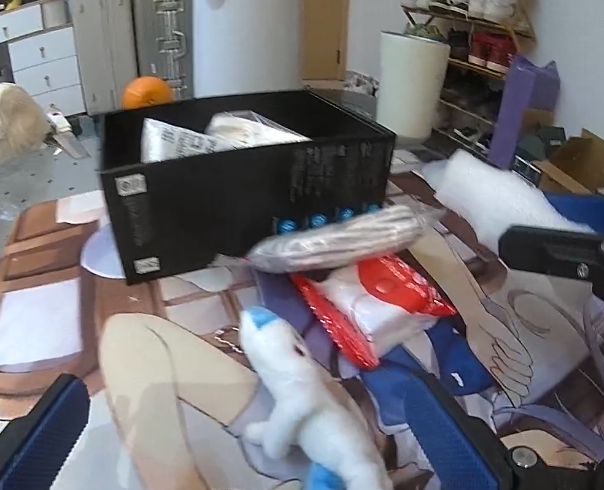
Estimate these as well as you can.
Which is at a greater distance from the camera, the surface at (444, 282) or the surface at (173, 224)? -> The surface at (444, 282).
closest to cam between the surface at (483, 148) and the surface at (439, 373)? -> The surface at (439, 373).
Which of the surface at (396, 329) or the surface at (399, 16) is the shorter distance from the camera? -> The surface at (396, 329).
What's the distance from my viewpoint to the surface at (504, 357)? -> 18.5 cm.
